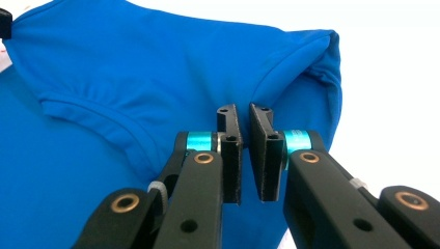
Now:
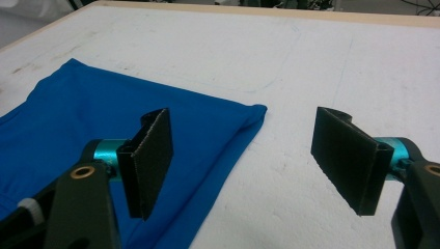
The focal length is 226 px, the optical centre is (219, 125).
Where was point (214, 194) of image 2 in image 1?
hidden
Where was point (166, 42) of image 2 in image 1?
out of view
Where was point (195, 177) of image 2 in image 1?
hidden
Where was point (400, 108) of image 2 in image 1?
out of view
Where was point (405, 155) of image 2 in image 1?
on the gripper
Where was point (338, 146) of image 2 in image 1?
on the gripper
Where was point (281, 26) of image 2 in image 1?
out of view
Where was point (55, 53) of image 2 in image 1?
out of view
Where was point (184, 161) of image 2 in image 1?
hidden
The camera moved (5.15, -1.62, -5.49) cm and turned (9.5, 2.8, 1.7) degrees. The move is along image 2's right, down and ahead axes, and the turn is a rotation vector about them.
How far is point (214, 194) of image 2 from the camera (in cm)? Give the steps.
In image 1: hidden, so can't triangulate
Depth by eye ≈ 18.8 cm
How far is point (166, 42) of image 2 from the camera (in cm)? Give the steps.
In image 1: out of view, so can't triangulate
Depth by eye ≈ 39.7 cm
